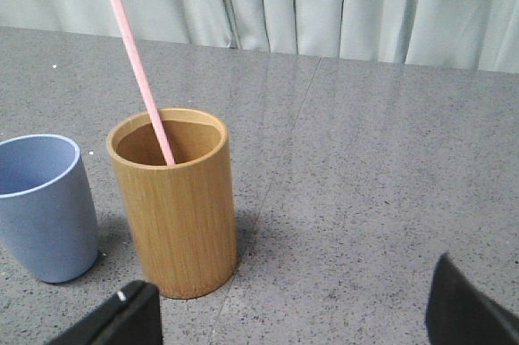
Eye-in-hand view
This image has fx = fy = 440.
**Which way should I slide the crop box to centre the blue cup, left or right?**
left

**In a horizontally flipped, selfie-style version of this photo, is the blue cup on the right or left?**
right

